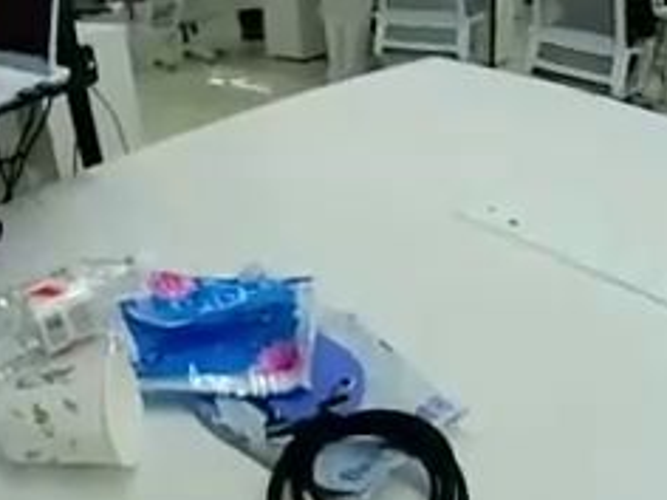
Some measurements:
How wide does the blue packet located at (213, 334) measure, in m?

0.128 m.

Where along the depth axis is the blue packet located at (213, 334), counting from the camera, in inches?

16.2 in.

